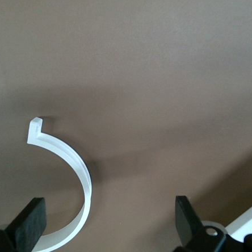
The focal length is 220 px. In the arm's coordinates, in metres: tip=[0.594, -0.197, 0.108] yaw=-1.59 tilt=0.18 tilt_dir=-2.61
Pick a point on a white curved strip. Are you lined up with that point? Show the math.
White curved strip: pixel (69, 162)
Going straight down, the gripper lands at: (108, 146)
Offset right in the picture ≈ -0.045 m
Offset up in the picture ≈ -0.009 m
Picture right, in the arm's axes = (cos(yaw), sin(yaw)) = (cos(-1.59), sin(-1.59)) = (-0.019, -1.000)
Picture up, in the arm's axes = (-sin(yaw), cos(yaw)) = (1.000, -0.019)
Move = offset right × picture right + offset up × picture up = -0.045 × (-0.019, -1.000) + (-0.009) × (1.000, -0.019) = (-0.008, 0.045) m
Target = tip + move = (0.594, -0.197) + (-0.008, 0.045) = (0.586, -0.152) m
Distance to move = √((-0.008)² + 0.045²) = 0.046 m
Lined up (within 0.02 m)? 0.046 ≥ 0.02, so no
